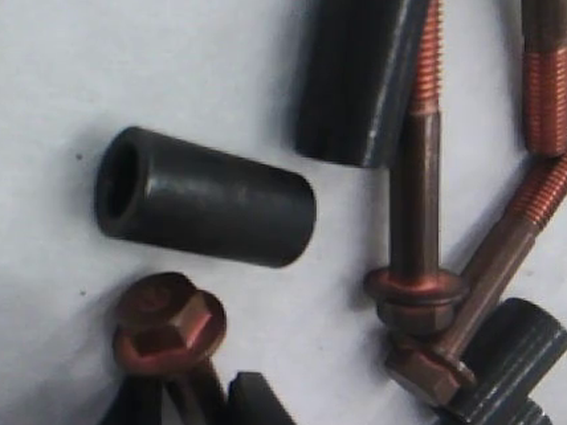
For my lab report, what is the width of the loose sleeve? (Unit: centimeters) 1.7 centimeters
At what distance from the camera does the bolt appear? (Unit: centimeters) 10.6 centimeters
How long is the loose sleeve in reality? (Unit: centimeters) 3.8 centimeters
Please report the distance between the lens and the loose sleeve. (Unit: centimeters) 10.2 centimeters
